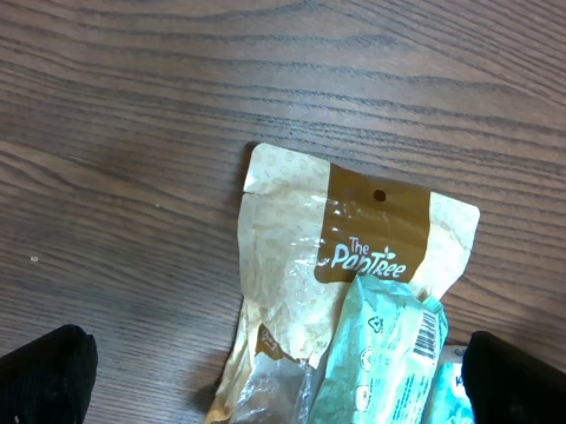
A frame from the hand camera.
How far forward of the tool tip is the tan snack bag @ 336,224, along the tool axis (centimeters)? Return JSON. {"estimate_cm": 10.7}
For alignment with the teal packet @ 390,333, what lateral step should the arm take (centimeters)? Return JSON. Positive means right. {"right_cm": 6.1}
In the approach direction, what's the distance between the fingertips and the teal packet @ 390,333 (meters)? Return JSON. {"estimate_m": 0.082}
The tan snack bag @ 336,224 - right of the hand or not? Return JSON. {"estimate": true}
